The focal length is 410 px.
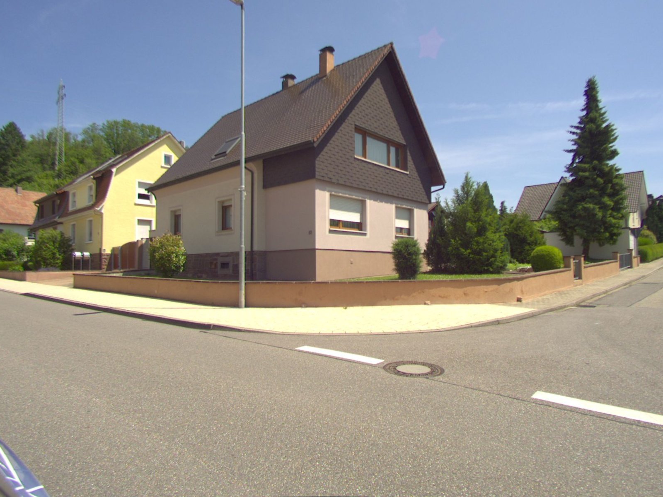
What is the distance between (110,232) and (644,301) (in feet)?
94.0

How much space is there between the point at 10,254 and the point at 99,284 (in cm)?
1996

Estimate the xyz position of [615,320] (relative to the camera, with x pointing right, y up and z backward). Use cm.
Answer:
(606, -150, -887)

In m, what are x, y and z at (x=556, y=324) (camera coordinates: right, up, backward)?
(4.58, -1.50, -8.45)

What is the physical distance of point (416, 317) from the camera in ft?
30.5

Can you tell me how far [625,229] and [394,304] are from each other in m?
26.3

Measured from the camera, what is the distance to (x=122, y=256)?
2634 cm

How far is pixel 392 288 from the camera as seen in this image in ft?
35.1

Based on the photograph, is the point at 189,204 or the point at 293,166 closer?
the point at 293,166

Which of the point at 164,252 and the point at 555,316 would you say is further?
the point at 164,252

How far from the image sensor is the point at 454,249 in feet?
54.6

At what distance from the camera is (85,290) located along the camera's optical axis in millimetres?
17918

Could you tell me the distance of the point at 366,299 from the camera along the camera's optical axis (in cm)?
1059

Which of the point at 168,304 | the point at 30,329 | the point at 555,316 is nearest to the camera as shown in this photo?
the point at 30,329

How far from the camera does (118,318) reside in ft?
33.8

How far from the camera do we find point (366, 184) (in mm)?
16424

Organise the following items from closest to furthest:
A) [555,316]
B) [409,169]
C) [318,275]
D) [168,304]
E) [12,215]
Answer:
[555,316], [168,304], [318,275], [409,169], [12,215]

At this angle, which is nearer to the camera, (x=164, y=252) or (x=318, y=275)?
(x=318, y=275)

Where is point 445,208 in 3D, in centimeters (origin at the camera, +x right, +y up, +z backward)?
(487, 165, -1773)

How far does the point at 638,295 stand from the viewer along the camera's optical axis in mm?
14643

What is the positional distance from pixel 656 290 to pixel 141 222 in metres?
29.3

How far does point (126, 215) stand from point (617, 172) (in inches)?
1350

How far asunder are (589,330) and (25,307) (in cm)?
1551
